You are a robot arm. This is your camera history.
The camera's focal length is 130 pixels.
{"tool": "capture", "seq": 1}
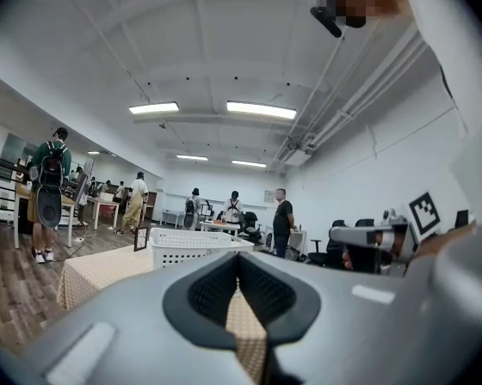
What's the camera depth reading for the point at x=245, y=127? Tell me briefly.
About 3.08 m.

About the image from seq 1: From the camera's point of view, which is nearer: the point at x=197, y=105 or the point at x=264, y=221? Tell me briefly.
The point at x=197, y=105, by the look of it.

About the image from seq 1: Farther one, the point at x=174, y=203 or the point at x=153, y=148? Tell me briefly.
the point at x=174, y=203

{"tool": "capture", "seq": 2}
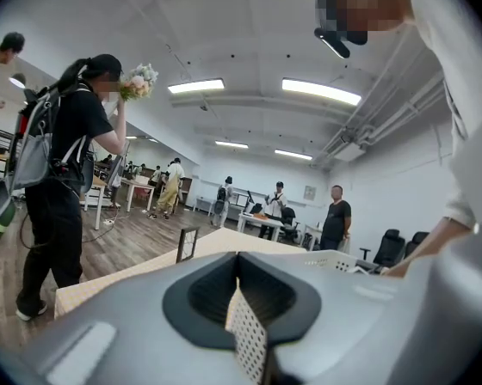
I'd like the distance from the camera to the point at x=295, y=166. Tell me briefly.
4.79 m from the camera.

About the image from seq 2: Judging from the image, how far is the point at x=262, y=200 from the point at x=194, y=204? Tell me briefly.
roughly 2.76 m

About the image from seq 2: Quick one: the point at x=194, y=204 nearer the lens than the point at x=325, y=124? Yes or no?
No.

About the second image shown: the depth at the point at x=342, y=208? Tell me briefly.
Estimated at 1.58 m.

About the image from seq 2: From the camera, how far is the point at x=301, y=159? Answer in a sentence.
The depth is 4.65 m.

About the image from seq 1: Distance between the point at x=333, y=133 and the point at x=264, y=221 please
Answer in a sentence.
It's about 4.00 m.

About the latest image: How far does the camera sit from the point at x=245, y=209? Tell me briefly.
4.77 m from the camera.

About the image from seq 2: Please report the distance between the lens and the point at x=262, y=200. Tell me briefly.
Somewhere near 4.91 m.

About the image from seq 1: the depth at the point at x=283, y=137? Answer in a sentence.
The camera is 3.56 m from the point at x=283, y=137.

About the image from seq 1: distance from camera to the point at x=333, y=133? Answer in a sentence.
I'd estimate 2.06 m.

